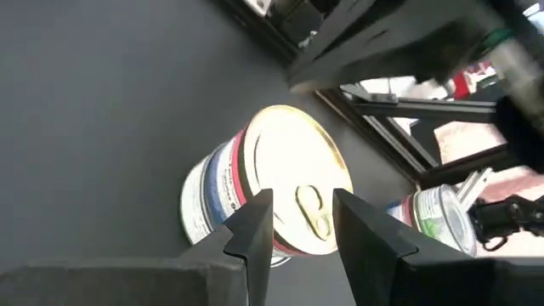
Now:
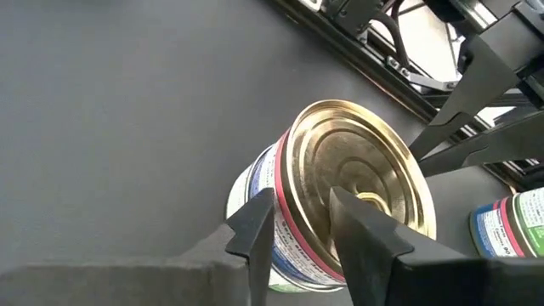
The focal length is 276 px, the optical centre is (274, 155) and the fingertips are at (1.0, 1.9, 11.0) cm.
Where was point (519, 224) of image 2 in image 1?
[416, 217]
